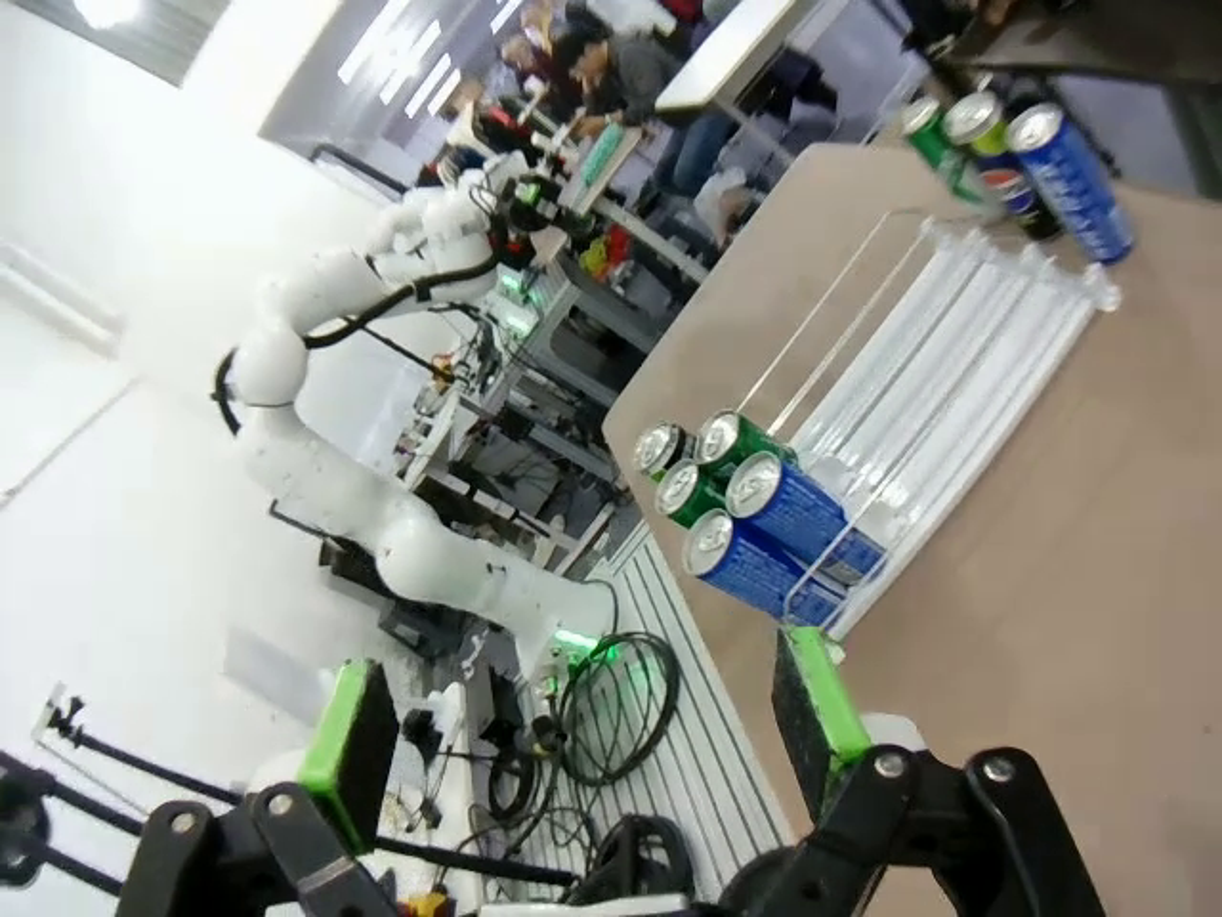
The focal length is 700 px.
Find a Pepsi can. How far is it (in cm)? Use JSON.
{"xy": [774, 497], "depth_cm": 45.8}
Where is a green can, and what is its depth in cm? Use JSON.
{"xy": [684, 495], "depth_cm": 55.1}
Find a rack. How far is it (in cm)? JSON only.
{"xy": [951, 348], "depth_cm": 55.3}
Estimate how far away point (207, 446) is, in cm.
375.8
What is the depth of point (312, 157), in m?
3.85
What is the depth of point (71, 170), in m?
2.97
